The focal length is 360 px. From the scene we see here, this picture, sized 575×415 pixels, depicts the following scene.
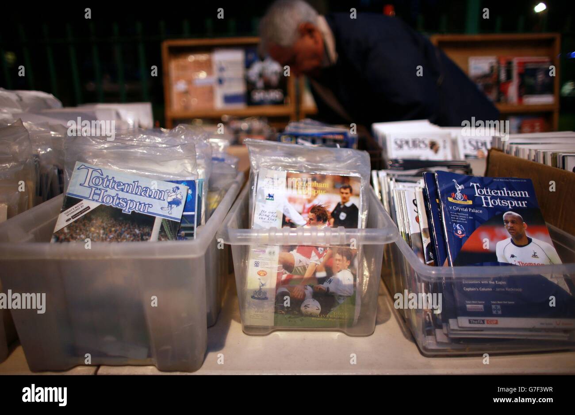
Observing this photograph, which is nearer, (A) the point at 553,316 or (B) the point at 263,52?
(A) the point at 553,316

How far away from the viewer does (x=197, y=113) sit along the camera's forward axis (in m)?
3.39

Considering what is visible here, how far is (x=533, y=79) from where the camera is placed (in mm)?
3473

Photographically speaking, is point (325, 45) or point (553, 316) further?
point (325, 45)

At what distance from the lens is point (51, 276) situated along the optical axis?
25.0 inches

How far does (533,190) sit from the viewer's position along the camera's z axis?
849 mm

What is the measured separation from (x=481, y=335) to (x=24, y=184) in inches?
39.7

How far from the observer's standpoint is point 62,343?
2.23ft

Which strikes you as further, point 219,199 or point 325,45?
point 325,45

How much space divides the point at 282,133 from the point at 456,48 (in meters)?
3.09

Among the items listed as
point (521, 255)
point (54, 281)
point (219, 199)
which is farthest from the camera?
point (219, 199)

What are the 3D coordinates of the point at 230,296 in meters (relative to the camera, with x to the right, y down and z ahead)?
(-0.15, 0.23, 0.94)

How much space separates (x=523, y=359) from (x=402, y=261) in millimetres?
290

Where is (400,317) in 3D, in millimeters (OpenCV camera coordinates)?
(265, 257, 845)

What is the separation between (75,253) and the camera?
611 mm

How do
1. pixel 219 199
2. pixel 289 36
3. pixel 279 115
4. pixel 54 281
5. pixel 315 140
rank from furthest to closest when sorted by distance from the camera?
1. pixel 279 115
2. pixel 289 36
3. pixel 315 140
4. pixel 219 199
5. pixel 54 281

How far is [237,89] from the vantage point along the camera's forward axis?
3436mm

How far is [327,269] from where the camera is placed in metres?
0.75

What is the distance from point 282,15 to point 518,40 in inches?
102

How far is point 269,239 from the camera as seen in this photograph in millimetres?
711

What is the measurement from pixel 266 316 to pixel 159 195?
34 centimetres

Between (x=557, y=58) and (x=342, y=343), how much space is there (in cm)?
388

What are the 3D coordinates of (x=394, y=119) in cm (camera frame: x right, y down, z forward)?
(61, -50, 207)
